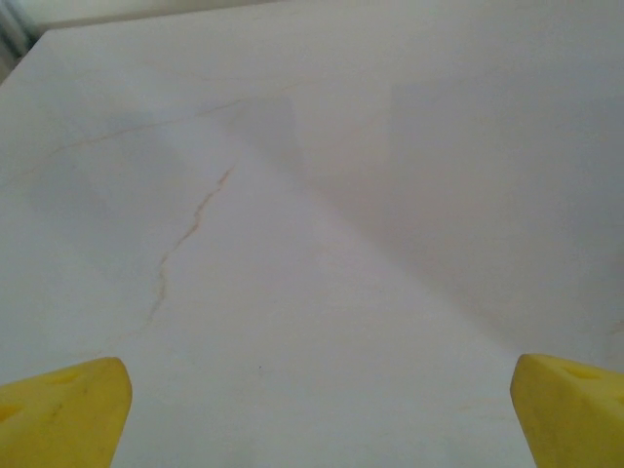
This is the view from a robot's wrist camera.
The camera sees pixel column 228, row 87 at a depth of 11 in.
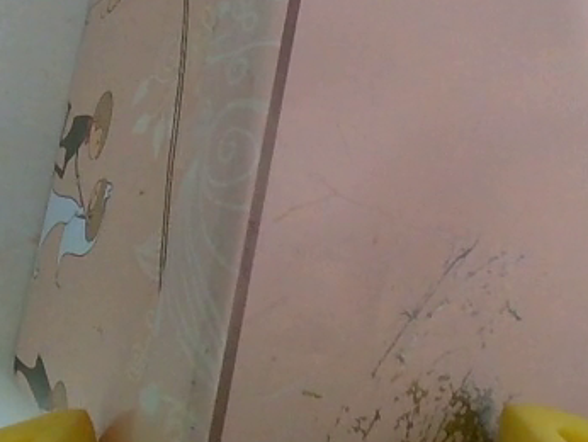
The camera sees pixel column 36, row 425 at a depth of 3 in.
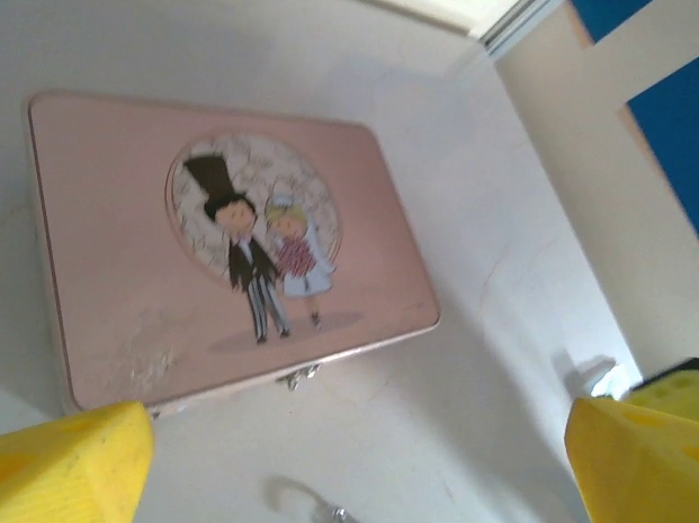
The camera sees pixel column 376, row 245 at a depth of 13 in.
